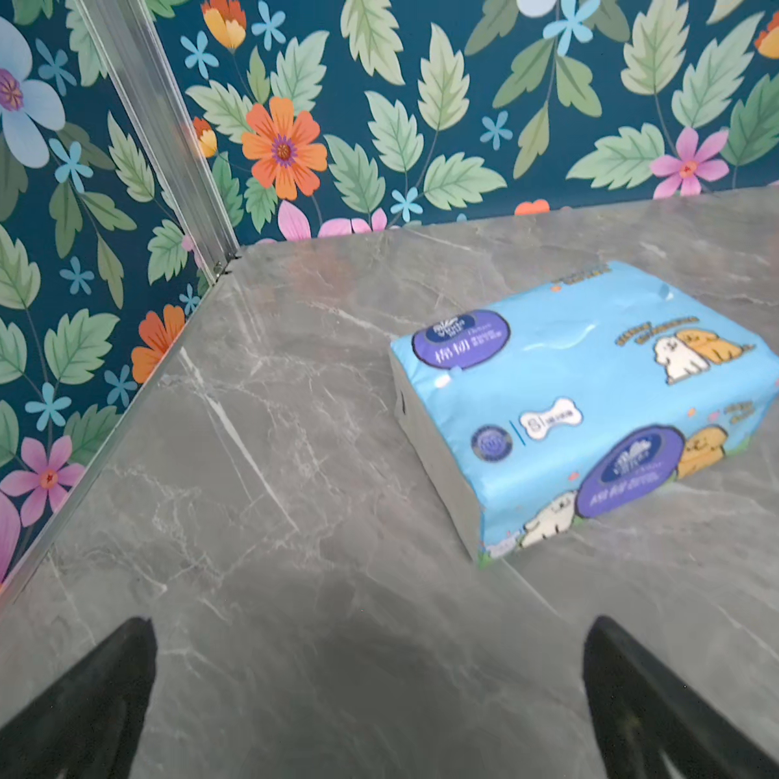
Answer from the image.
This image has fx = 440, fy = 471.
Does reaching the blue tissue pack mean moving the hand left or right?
Right
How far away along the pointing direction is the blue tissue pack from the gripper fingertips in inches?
Approximately 4 inches
